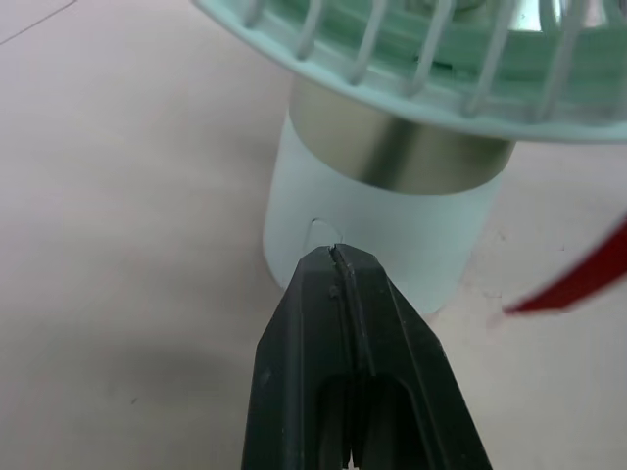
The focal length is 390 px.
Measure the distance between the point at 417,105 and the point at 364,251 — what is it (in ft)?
0.146

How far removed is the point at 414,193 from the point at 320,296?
0.041 meters

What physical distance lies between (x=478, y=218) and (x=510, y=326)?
4.9 centimetres

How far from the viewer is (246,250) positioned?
14.1 cm

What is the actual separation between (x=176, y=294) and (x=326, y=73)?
9.0 centimetres

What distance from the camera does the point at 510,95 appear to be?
6.3 centimetres

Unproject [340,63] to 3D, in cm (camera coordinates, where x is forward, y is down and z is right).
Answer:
(6.5, -2.9, 0.4)

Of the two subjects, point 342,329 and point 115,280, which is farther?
point 115,280

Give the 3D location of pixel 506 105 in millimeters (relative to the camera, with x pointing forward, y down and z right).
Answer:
(63, -21, 31)

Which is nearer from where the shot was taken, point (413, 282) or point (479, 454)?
point (479, 454)

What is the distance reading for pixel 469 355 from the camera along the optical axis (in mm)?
128

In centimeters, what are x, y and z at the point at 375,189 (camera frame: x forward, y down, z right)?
(9.8, -1.1, 1.5)

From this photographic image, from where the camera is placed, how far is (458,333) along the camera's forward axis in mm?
133

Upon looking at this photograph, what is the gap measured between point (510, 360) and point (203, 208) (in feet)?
0.406

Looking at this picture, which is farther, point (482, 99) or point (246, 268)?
point (246, 268)

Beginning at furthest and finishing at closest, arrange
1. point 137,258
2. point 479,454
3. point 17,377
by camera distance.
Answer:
point 137,258
point 17,377
point 479,454

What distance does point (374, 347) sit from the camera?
6.0 centimetres

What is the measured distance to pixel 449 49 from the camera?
6.5 cm

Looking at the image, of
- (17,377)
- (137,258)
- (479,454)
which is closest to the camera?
(479,454)

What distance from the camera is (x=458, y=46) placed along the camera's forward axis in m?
0.065

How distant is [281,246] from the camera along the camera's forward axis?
0.125 metres

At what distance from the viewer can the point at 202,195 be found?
153 mm
